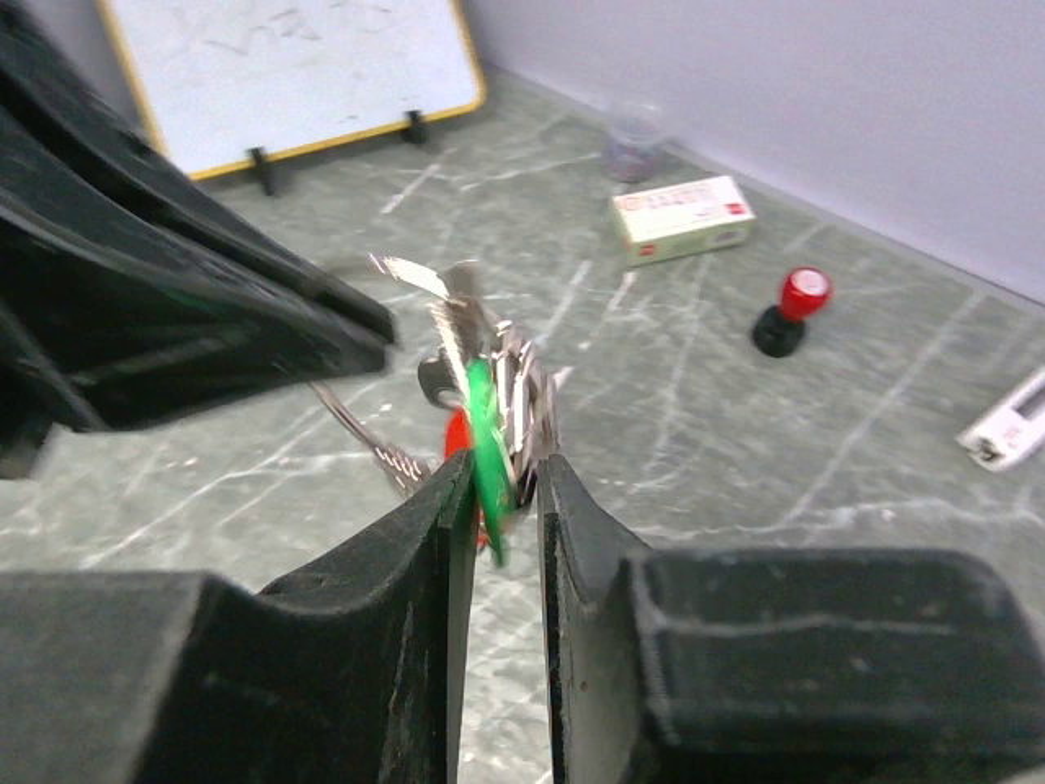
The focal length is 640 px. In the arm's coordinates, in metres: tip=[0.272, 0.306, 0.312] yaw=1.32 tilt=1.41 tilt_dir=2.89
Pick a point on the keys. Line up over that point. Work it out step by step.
Keys: pixel (490, 409)
Spot straight below the gripper: (521, 459)
Error right in the picture ~ -0.008 m
Error up in the picture ~ 0.009 m
Picture right, in the arm's axes = (cos(yaw), sin(yaw)) = (cos(1.32), sin(1.32)) = (0.248, 0.969)
Picture up, in the arm's axes = (-sin(yaw), cos(yaw)) = (-0.969, 0.248)
Move = error right * picture right + error up * picture up = -0.008 * (0.248, 0.969) + 0.009 * (-0.969, 0.248) = (-0.011, -0.006) m
Target = tip + move = (0.272, 0.306) + (-0.011, -0.006) = (0.261, 0.300) m
Length of the move = sqrt((-0.011)**2 + (-0.006)**2) = 0.013 m
Lined up already (within 0.02 m)? 0.013 < 0.02, so yes
